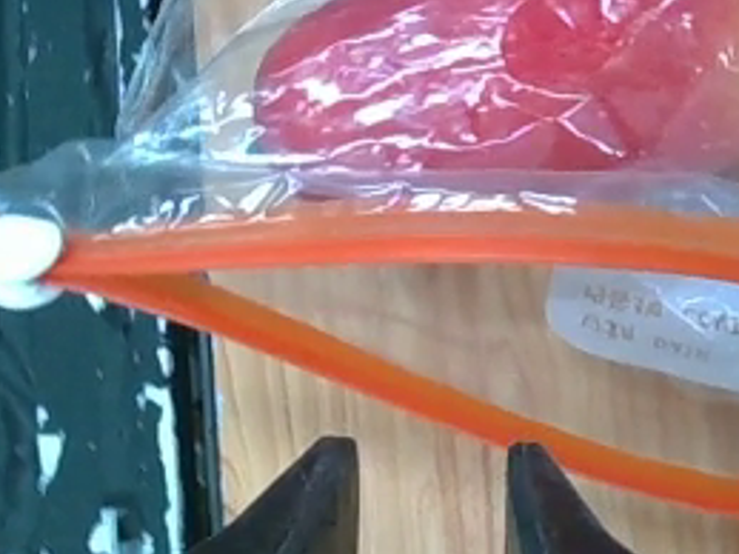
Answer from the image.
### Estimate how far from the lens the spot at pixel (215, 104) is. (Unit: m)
0.230m

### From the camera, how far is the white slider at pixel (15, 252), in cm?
20.0cm

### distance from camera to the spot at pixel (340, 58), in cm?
21.8cm

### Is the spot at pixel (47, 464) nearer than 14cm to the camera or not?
No

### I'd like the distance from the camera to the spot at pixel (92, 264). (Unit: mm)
199mm

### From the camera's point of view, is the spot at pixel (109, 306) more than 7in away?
Yes

